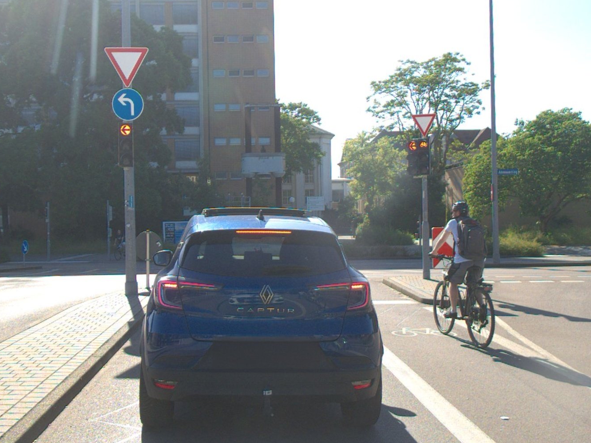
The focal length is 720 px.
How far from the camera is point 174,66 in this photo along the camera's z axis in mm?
54940

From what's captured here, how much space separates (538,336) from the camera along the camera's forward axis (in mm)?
9775

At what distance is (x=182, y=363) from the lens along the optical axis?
4736 mm

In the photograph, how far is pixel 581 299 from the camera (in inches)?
551

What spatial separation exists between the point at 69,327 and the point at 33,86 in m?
42.7

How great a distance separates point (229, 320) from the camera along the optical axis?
4841 millimetres

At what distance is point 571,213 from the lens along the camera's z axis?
57.3 metres

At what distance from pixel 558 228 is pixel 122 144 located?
35.3 m

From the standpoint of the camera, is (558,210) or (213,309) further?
(558,210)

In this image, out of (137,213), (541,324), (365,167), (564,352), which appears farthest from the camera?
(365,167)

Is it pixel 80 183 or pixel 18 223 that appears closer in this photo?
pixel 80 183

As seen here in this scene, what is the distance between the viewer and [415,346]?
8885mm

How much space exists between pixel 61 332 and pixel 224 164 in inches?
2788

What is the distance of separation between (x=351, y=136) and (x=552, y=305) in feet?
217

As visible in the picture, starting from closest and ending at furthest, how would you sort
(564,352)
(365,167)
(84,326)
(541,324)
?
(564,352)
(84,326)
(541,324)
(365,167)

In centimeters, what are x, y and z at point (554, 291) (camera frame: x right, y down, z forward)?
(545, 140, 1542)

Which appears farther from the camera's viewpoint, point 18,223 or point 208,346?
point 18,223

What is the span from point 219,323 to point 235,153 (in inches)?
2960

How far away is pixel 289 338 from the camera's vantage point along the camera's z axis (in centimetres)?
484

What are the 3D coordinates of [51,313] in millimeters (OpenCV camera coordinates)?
(-4068, 1462, 11773)

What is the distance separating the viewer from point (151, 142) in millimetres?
54033

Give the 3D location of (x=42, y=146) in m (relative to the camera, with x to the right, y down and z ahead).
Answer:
(-17.99, -5.11, 50.17)

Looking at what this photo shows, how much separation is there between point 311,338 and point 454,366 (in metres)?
3.31
